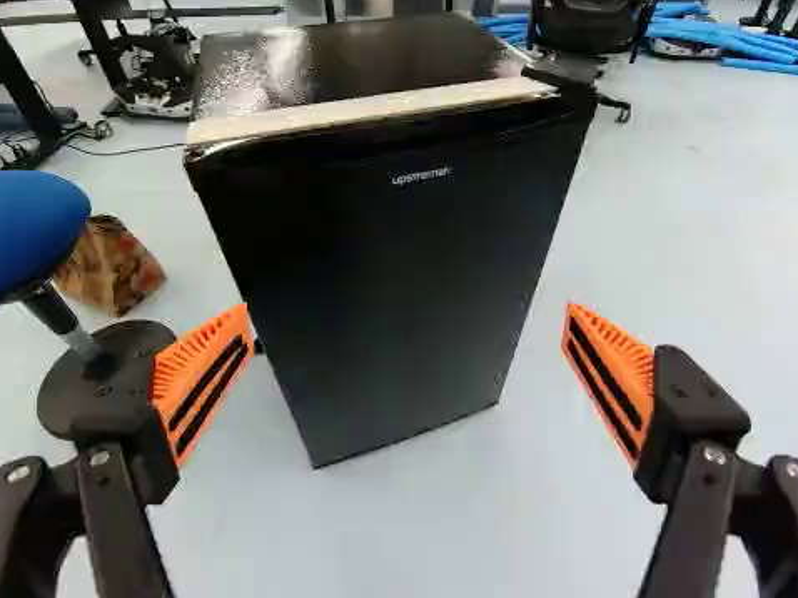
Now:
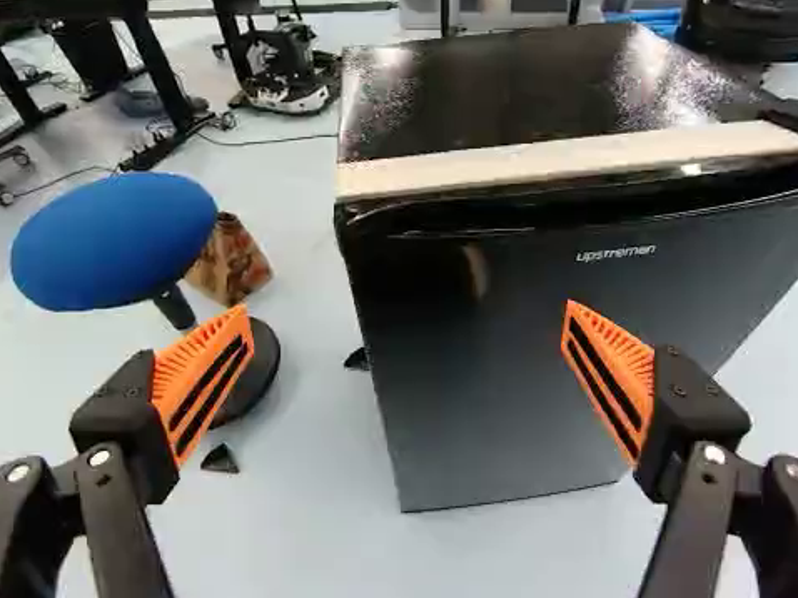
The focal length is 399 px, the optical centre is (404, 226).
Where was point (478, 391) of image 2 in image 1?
[348, 319]
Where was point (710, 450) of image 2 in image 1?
on the gripper
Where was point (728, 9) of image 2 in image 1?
[564, 10]
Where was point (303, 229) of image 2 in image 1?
[197, 232]
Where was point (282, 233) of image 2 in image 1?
[175, 237]
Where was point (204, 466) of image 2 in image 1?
hidden
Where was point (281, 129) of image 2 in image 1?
[164, 135]
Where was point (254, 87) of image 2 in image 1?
[130, 93]
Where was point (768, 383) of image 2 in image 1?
[611, 308]
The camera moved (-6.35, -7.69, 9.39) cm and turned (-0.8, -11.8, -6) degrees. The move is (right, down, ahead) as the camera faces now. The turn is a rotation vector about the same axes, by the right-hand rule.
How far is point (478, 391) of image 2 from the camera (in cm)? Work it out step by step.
Match in image 1: (348, 319)
Lens distortion: small
With the camera's turn undone = (348, 319) rotated by (0.8, 11.8, 6) degrees = (421, 310)
Shift in y = 310 - 391 = -81 px
Pixels from centre = 310 - 226 = 84 px
Depth = (focal length · move down - pixels from centre · move ahead) / shift = (399 · (-7.69) - 84 · 9.39) / (-81) = (-3068.31 - 788.76) / (-81) = -3857.07 / (-81) = 47.6 cm
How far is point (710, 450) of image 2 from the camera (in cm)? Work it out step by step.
Match in image 1: it moves with the camera, so can't triangulate
Depth by eye ≈ 10.6 cm
